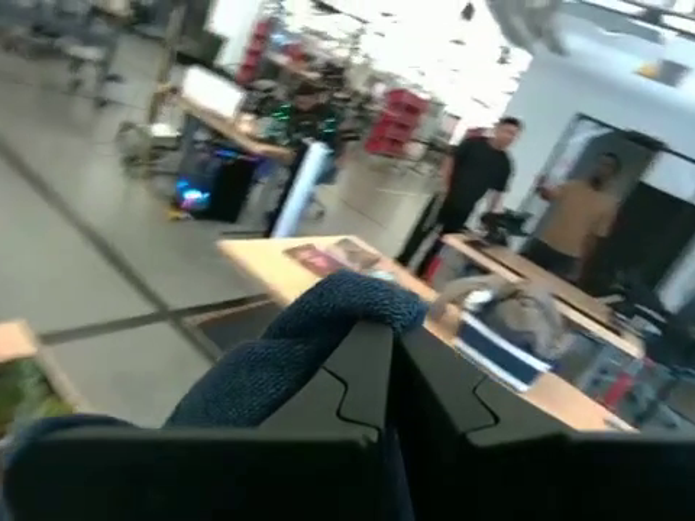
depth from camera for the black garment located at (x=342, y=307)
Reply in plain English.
The black garment located at (x=342, y=307) sits 10.0 cm from the camera.

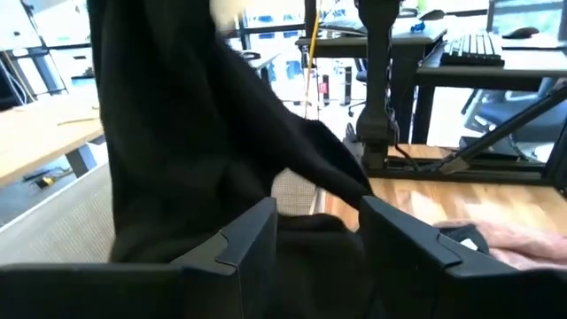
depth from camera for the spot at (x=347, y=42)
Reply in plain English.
The spot at (x=347, y=42) sits 105.2 cm from the camera.

